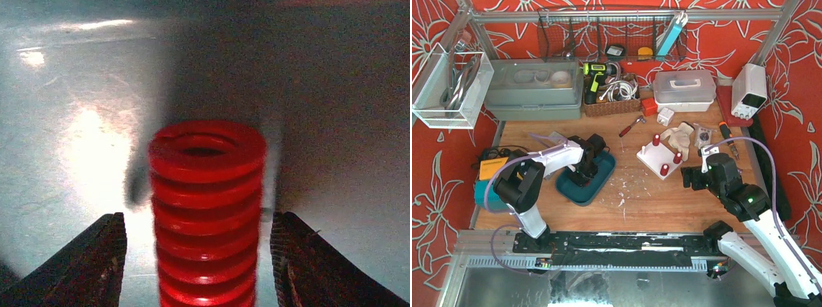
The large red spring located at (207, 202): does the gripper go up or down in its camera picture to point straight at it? up
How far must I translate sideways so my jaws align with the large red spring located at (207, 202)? right 0.1in
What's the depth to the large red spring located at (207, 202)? 2.9in
